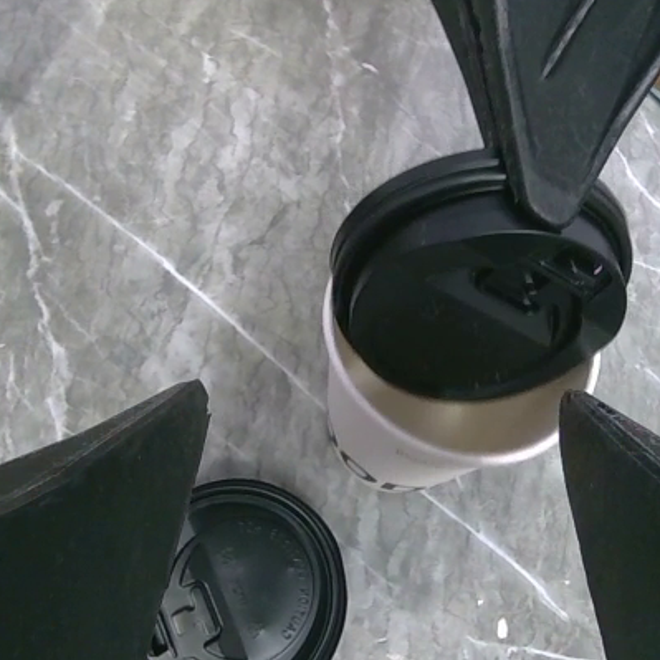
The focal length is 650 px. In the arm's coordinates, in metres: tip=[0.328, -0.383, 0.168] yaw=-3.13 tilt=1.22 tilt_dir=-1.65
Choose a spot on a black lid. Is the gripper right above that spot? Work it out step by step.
Black lid: pixel (252, 616)
Going straight down, the gripper lands at: (318, 472)
Error right in the picture ≈ -0.024 m
Error up in the picture ≈ -0.059 m
Picture right, in the arm's axes = (cos(yaw), sin(yaw)) = (cos(-3.13), sin(-3.13)) = (-1.000, -0.012)
Picture up, in the arm's axes = (-sin(yaw), cos(yaw)) = (0.012, -1.000)
Move = error right × picture right + error up × picture up = -0.024 × (-1.000, -0.012) + (-0.059) × (0.012, -1.000) = (0.023, 0.059) m
New position = tip + move = (0.328, -0.383) + (0.023, 0.059) = (0.351, -0.324) m
Length of the move = √(0.023² + 0.059²) = 0.063 m
Lined up (within 0.02 m)? 0.063 ≥ 0.02, so no
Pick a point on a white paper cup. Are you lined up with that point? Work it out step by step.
White paper cup: pixel (477, 437)
Going straight down, the gripper lands at: (318, 472)
Error right in the picture ≈ 0.037 m
Error up in the picture ≈ 0.000 m
Picture right, in the arm's axes = (cos(yaw), sin(yaw)) = (cos(-3.13), sin(-3.13)) = (-1.000, -0.012)
Picture up, in the arm's axes = (-sin(yaw), cos(yaw)) = (0.012, -1.000)
Move = error right × picture right + error up × picture up = 0.037 × (-1.000, -0.012) + 0.000 × (0.012, -1.000) = (-0.037, 0.000) m
New position = tip + move = (0.328, -0.383) + (-0.037, 0.000) = (0.291, -0.383) m
Length of the move = √((-0.037)² + 0.000²) = 0.037 m
Lined up (within 0.02 m)? 0.037 ≥ 0.02, so no
